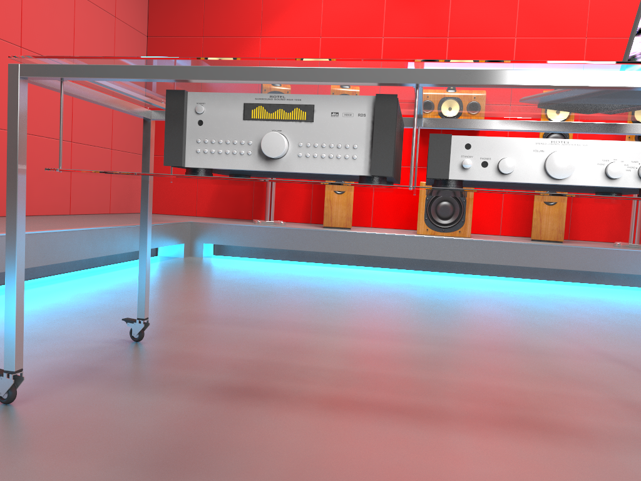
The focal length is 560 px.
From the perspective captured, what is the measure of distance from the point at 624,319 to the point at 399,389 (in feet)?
5.21

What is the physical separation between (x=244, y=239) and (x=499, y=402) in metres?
2.74

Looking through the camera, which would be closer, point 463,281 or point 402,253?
point 463,281

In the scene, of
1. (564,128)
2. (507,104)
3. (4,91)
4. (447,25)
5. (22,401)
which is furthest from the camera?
(447,25)

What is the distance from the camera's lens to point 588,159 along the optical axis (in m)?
0.93

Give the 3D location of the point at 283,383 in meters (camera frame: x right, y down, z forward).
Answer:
(-0.09, 0.35, 1.35)

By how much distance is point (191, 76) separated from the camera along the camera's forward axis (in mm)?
997

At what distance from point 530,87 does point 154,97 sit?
925 mm

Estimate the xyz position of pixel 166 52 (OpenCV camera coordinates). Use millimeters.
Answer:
(-1305, -1586, 4695)

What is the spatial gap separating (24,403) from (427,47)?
393 cm

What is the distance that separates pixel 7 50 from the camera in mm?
3176

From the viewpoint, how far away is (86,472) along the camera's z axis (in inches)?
34.5

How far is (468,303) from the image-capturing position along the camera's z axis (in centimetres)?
263

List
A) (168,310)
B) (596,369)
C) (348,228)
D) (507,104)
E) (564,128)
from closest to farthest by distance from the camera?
(507,104), (564,128), (596,369), (168,310), (348,228)

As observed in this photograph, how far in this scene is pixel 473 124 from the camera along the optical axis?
55.8 inches

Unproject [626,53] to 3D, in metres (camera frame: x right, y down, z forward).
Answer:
(0.74, -0.45, 1.34)

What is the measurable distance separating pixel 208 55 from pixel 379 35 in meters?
1.42

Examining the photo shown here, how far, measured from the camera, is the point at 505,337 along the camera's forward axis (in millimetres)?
1958

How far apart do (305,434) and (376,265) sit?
9.41ft

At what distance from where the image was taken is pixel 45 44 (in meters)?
3.48

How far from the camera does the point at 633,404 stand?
1336mm

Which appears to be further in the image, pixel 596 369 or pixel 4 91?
pixel 4 91

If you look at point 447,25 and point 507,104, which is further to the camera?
point 447,25
